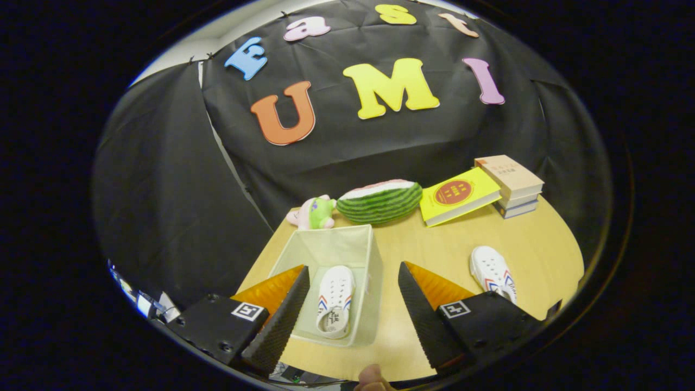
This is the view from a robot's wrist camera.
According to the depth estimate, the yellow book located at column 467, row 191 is 48.6 cm from the camera.
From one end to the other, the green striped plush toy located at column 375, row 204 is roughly 28.3 cm.
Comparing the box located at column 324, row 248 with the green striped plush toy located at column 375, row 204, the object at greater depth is the green striped plush toy.
